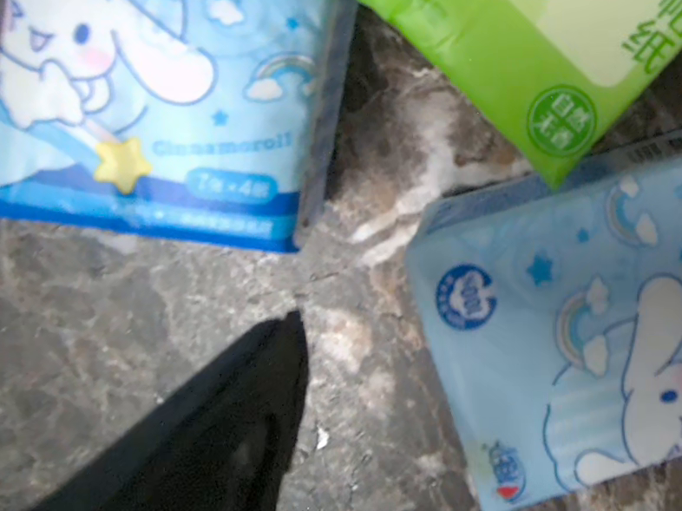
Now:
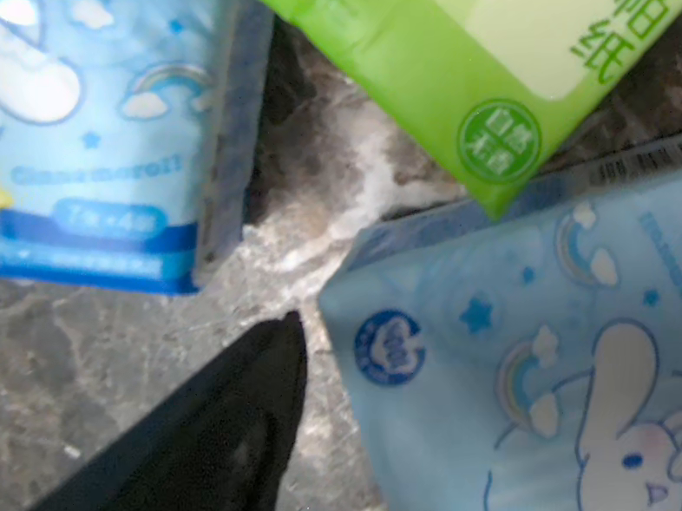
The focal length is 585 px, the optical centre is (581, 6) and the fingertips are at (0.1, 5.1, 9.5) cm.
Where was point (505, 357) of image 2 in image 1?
[563, 305]
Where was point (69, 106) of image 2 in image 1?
[203, 89]
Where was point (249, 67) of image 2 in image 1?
[338, 61]
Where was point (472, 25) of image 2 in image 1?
[542, 24]
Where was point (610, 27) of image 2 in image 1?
[655, 26]
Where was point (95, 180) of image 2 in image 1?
[221, 152]
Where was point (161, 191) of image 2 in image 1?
[275, 162]
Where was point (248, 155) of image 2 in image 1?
[331, 138]
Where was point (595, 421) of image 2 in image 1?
[638, 360]
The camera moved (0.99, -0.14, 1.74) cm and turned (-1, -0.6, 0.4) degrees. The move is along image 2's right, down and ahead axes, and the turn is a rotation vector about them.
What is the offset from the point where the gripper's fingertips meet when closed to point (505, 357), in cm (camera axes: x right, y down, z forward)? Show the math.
Same point in image 1: (563, 305)
Lens distortion: small
Without the rotation = (563, 305) rotated by (1, 0.6, -0.4) degrees = (571, 292)
Parallax in x = 571 - 505 = 66 px
Pixels from centre = 571 - 581 = -10 px
Depth = (focal length × move right - pixels from centre × move ahead) / parallax = (585 × 0.99 - (-10) × 1.74) / 66 = (579.15 - (-17.4)) / 66 = 596.55 / 66 = 9.0 cm
Right of the camera ≈ -1.2 cm
Down from the camera ≈ 5.1 cm
From the fingertips = (right, down, depth) - fingertips = (-1.2, 5.1, 9.0) - (0.1, 5.1, 9.5) = (-1.3, 0.0, -0.5) cm
Between the fingers? yes
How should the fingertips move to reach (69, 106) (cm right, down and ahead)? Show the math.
Same point in image 1: (203, 89)
Lens distortion: small
Without the rotation = (203, 89) rotated by (1, 0.6, -0.4) degrees = (213, 81)
Parallax in x = 213 - 69 = 144 px
Pixels from centre = 213 - 581 = -368 px
Depth = (focal length × move right - pixels from centre × move ahead) / parallax = (585 × 0.99 - (-368) × 1.74) / 144 = (579.15 - (-640.32)) / 144 = 1219.47 / 144 = 8.5 cm
Right of the camera = (x - centre x) × depth / focal length = (69 - 581) × 8.5 / 585 = -7.4 cm
Down from the camera = (y - centre y) × depth / focal length = (106 - 6) × 8.5 / 585 = 1.5 cm
From the fingertips = (right, down, depth) - fingertips = (-7.4, 1.5, 8.5) - (0.1, 5.1, 9.5) = (-7.5, -3.6, -1.0) cm
Between the fingers? no
